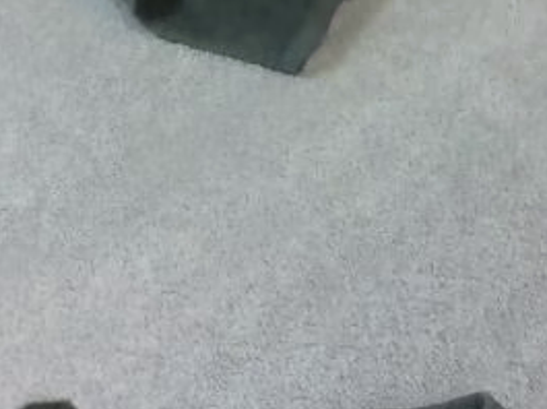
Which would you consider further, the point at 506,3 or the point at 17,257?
the point at 506,3

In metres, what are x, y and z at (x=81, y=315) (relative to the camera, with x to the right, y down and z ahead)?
(-0.070, 0.041, 0.478)

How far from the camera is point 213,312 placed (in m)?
0.480

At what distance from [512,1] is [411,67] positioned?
75 millimetres

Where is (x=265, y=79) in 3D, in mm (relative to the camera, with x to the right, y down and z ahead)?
(-4, -56, 566)

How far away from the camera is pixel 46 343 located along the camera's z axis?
469 mm

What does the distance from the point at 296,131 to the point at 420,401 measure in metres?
0.144

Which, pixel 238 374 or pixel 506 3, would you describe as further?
pixel 506 3

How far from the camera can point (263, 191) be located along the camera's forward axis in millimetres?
522

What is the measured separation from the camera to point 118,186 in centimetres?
52.0

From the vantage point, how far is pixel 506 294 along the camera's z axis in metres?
0.489

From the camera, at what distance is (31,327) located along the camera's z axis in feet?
1.552

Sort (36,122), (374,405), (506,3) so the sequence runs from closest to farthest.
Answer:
(374,405)
(36,122)
(506,3)

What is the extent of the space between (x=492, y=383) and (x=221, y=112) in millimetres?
173

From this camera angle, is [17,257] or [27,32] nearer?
[17,257]

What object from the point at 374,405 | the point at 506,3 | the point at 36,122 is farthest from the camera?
the point at 506,3

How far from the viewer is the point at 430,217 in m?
0.515

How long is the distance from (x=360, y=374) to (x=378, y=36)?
0.191 m

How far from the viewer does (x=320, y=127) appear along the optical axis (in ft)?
1.799

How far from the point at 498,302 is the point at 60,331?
0.165 meters

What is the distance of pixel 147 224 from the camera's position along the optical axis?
508 mm

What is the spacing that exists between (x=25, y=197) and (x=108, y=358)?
85 millimetres

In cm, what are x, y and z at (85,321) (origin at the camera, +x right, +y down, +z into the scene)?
(-6.8, 4.3, 47.6)
